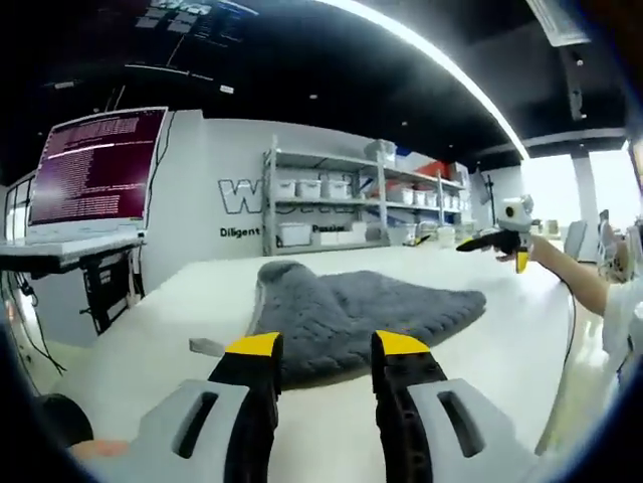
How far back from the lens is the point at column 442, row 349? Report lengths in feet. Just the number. 0.6
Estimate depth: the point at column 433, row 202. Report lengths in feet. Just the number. 11.5
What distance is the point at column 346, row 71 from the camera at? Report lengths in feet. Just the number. 6.5
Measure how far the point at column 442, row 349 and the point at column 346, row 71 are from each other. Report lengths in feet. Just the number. 9.2
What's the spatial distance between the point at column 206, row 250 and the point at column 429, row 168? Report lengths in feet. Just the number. 16.0
